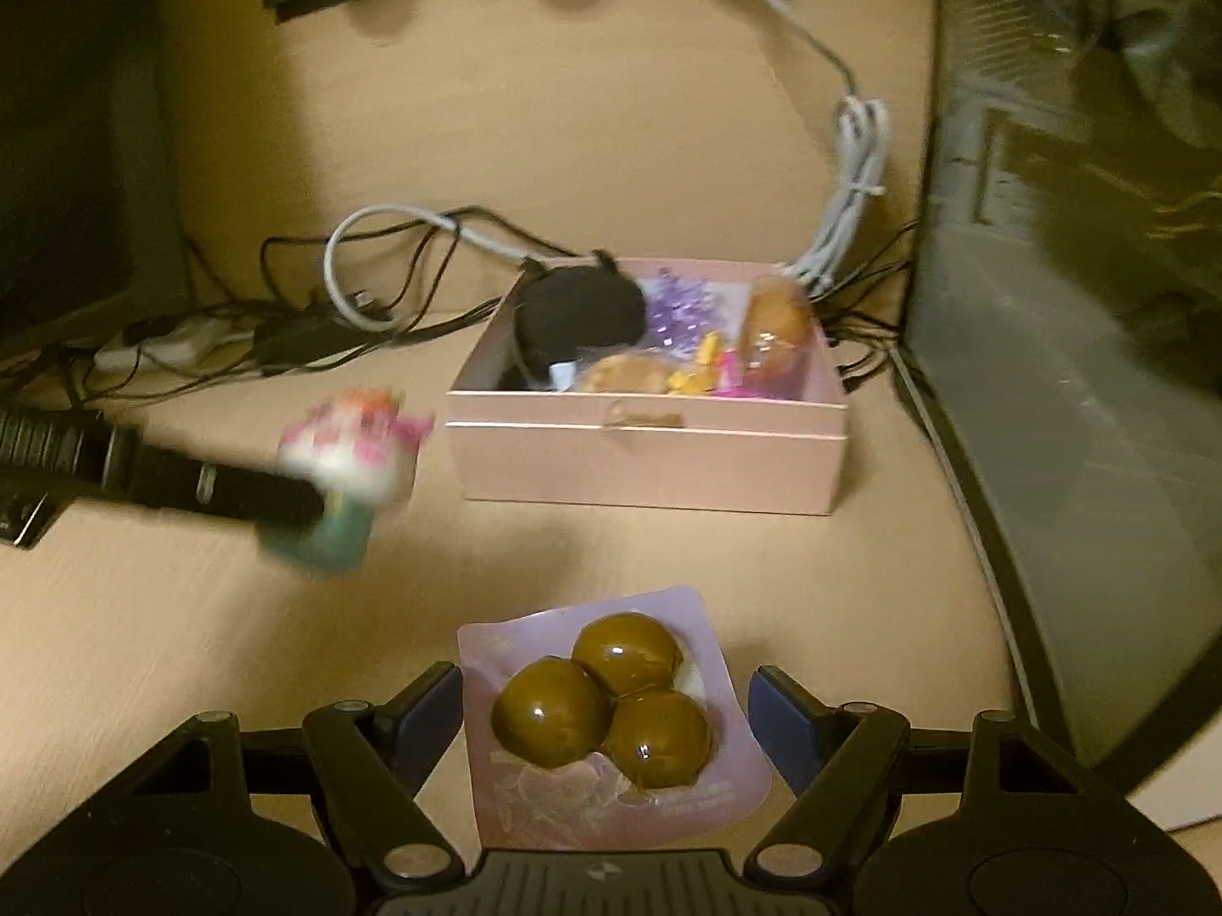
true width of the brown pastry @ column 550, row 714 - 0.024 metres
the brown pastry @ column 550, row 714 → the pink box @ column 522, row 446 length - 0.203 metres
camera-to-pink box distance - 0.313 metres
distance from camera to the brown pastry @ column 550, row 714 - 0.127 metres
